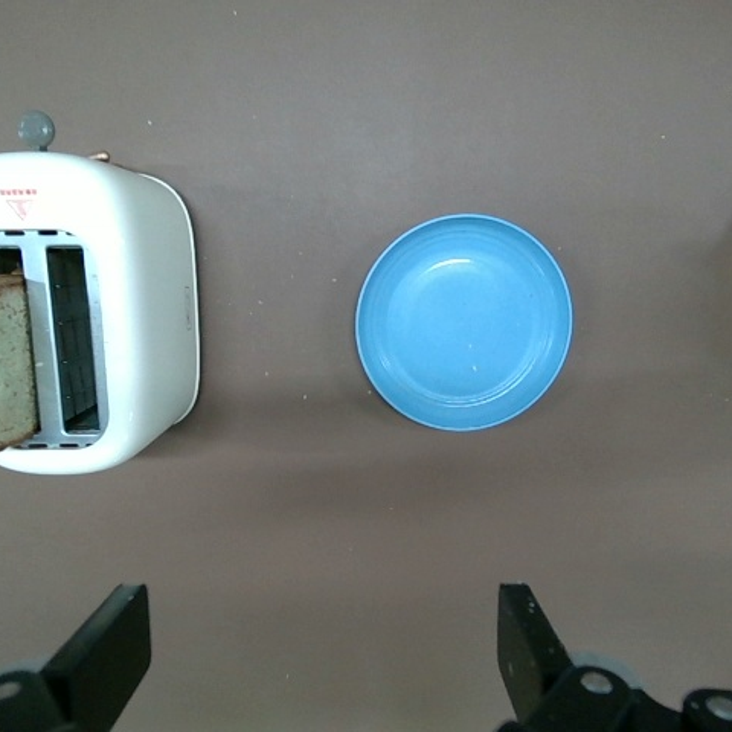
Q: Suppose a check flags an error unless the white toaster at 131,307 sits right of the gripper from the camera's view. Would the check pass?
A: no
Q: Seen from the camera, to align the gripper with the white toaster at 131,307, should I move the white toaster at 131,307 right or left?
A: right
